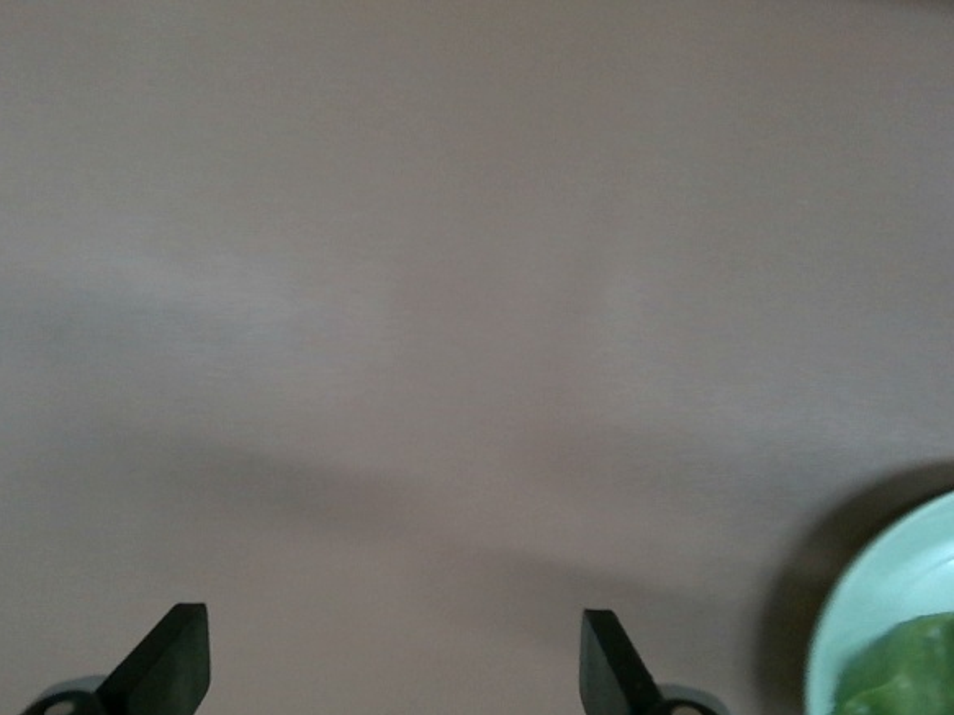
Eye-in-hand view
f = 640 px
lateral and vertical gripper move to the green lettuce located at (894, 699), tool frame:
0.21 m to the right / 0.08 m down.
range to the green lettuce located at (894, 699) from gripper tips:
0.25 m.
